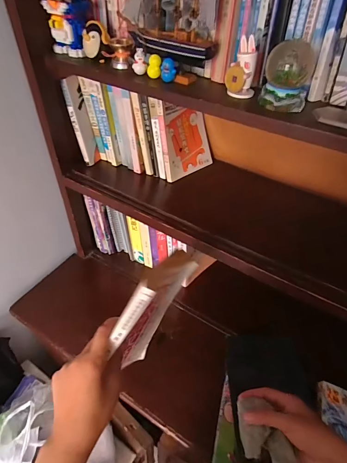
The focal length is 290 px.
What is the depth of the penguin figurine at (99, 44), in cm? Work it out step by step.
Edge pixels: (93, 19), (99, 62)
Real size ≈ 7.7 cm
Size in the image = √((99 − 93)² + (62 − 19)²) = 43 px
Distance from the camera = focal length × real size ÷ size in the image = 290 × 7.7 ÷ 43 = 51.9 cm
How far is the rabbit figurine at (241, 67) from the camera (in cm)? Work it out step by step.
Edge pixels: (243, 35), (238, 98)
Real size ≈ 9.6 cm
Size in the image = √((243 − 238)² + (98 − 35)²) = 63 px
Distance from the camera = focal length × real size ÷ size in the image = 290 × 9.6 ÷ 63 = 44.2 cm
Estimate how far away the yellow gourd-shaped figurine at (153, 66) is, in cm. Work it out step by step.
Edge pixels: (155, 54), (153, 79)
Real size ≈ 4.2 cm
Size in the image = √((155 − 153)² + (79 − 54)²) = 25 px
Distance from the camera = focal length × real size ÷ size in the image = 290 × 4.2 ÷ 25 = 48.7 cm
